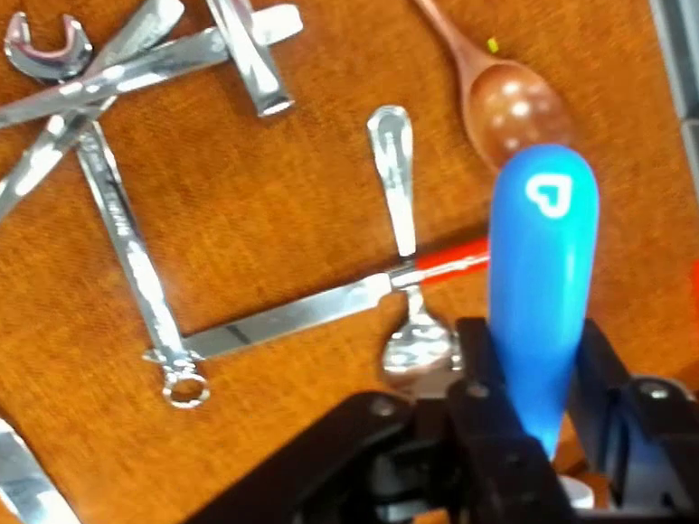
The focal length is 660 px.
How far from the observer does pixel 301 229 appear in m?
0.309

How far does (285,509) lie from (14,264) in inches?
9.29

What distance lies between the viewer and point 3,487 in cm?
31.7

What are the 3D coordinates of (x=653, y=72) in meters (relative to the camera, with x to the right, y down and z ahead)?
(0.150, -0.094, 0.318)

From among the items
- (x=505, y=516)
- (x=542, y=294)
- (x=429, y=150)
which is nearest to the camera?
(x=505, y=516)

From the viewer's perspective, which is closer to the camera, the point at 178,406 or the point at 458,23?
the point at 458,23

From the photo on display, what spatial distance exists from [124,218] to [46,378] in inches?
3.25

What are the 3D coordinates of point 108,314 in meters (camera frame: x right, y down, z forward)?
(-0.106, 0.024, 0.306)

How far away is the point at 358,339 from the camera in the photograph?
335mm

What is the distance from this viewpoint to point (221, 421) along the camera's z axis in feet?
1.094

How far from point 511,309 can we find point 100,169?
7.79 inches

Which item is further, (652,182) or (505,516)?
(652,182)

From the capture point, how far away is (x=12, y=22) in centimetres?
26.1

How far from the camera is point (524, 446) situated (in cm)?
9.9

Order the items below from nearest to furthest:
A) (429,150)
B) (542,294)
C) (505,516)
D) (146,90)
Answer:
(505,516)
(542,294)
(146,90)
(429,150)

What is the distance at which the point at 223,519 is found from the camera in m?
0.093

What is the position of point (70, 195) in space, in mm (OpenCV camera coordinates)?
(-113, -27, 285)

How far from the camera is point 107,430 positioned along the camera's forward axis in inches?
12.70

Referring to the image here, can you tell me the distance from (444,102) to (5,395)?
234 mm

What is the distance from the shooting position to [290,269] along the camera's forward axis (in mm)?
314

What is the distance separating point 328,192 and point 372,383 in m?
0.105

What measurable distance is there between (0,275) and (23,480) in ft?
0.329

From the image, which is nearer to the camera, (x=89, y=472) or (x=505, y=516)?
(x=505, y=516)
